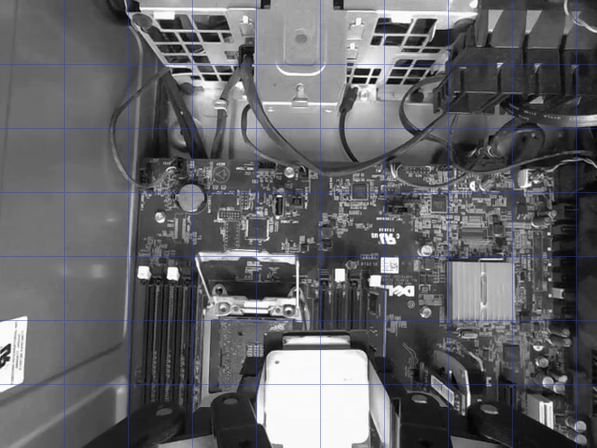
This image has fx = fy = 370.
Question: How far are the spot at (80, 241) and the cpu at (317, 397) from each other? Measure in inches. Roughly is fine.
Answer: 6 inches

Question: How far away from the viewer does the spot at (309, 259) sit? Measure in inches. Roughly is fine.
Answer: 11 inches

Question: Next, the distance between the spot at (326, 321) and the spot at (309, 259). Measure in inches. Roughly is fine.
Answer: 2 inches

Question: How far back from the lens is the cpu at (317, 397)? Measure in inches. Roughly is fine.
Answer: 6 inches

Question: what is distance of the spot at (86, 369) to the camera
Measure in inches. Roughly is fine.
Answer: 8 inches

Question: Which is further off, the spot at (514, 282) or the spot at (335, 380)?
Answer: The spot at (514, 282)

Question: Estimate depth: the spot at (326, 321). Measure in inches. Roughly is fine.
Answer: 10 inches

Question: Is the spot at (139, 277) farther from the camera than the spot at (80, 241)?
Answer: Yes

